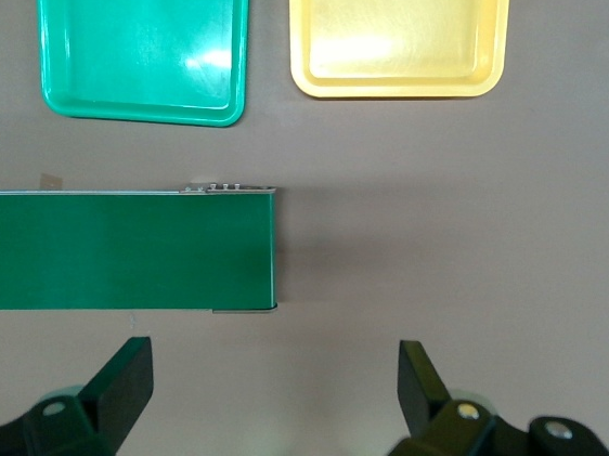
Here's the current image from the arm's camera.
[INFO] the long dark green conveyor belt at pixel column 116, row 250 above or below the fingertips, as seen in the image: above
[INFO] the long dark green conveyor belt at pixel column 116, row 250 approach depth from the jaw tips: 0.35 meters
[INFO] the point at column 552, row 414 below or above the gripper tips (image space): below
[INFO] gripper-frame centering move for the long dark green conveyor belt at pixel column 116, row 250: left: 0.22 meters, down: 0.05 meters
